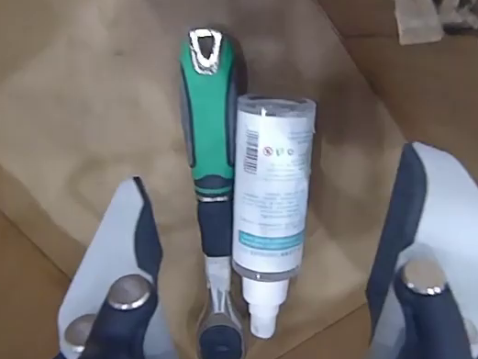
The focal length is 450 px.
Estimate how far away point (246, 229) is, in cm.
21.9
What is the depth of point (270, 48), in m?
0.241
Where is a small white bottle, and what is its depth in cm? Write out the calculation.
Position in the image: (275, 129)
Endpoints: (233, 214), (305, 219)
Size in pixels = √((305 − 233)² + (219 − 214)²) = 72 px
Real size ≈ 3.5 cm
Distance = focal length × real size / size in pixels = 450 × 3.5 / 72 = 21.9 cm
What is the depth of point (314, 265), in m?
0.280
